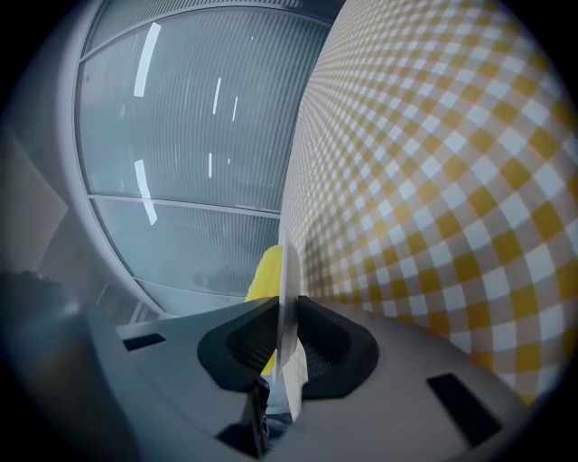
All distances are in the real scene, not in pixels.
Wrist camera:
The spot at column 237, row 182 and the spot at column 273, row 205 sit about 22.9 centimeters from each other.
The camera depth at the spot at column 263, row 243 is 93.1 centimeters.
The spot at column 235, row 170 sits 62.5 centimeters from the camera.
Measured from the camera, the spot at column 207, row 251 is 92.1 centimeters away.
Of the spot at column 303, row 110 and the spot at column 347, row 258, the one sitting further away is the spot at column 303, row 110.
The spot at column 273, row 205 is at a depth of 76.9 centimeters.
From where the picture was taken, the spot at column 237, row 182 is about 66.6 centimeters away.
